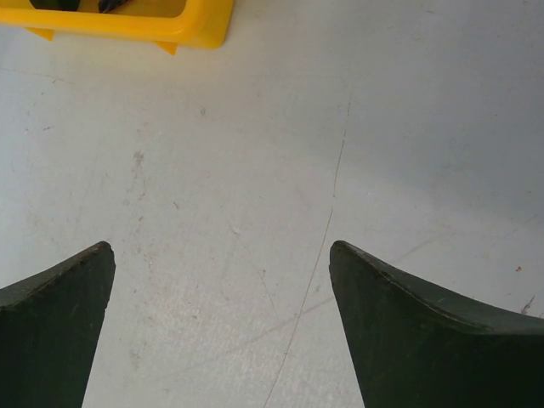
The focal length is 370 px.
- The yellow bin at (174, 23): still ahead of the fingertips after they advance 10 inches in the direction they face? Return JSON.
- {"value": false}
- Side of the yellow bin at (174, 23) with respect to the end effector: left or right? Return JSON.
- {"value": "left"}
